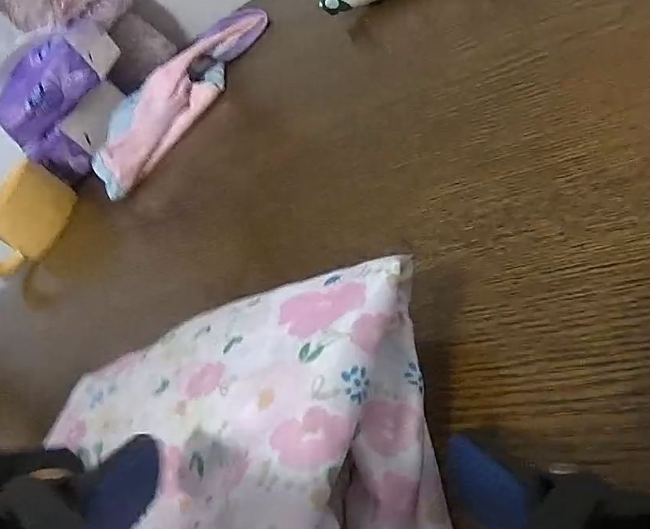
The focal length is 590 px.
- point-to-point distance the yellow mug @ (26, 220)–the surface at (451, 196): 0.511 metres.
- the yellow mug @ (26, 220) distance from lens: 0.579 metres.
- the surface at (180, 479) z-depth: 0.140 metres.
- depth of the surface at (233, 76): 0.501 metres.
- depth of the surface at (176, 63): 0.518 metres.
- the surface at (51, 383)/the surface at (451, 196) farther from lens: The surface at (51, 383).
- distance from camera to the surface at (411, 151): 0.263 metres.
